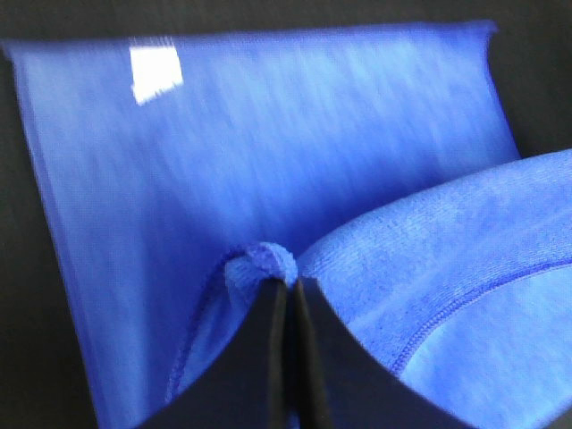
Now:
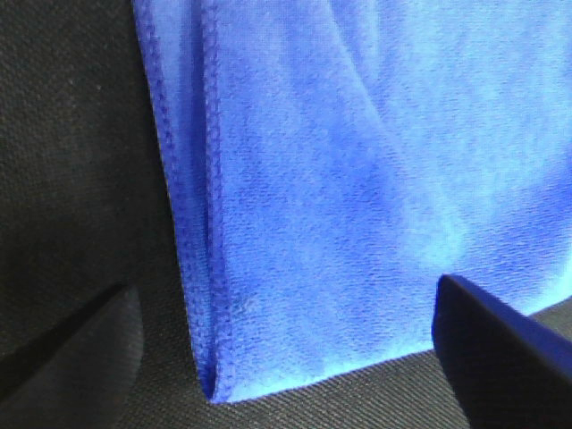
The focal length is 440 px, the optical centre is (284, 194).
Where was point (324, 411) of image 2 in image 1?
out of view
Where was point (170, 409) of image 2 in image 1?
out of view
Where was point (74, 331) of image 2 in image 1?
on the gripper
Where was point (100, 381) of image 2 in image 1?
on the gripper
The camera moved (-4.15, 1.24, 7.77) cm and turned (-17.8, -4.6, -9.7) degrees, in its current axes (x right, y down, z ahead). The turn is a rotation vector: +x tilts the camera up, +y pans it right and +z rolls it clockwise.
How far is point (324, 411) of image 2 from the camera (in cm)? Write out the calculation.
Match in image 1: out of view, so can't triangulate
Estimated depth ≈ 17.6 cm
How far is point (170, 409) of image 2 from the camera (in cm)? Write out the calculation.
Match in image 1: out of view, so can't triangulate
Estimated depth ≈ 15.3 cm
